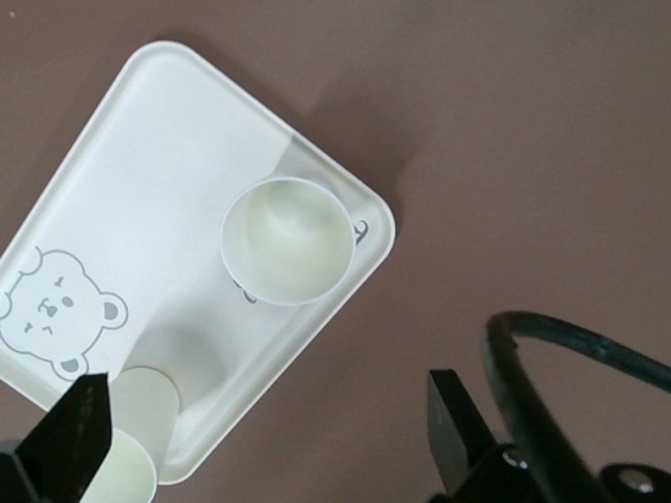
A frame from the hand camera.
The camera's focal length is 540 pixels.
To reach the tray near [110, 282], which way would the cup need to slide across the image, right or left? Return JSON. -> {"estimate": "left"}
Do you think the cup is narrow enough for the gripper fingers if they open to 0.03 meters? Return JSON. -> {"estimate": false}
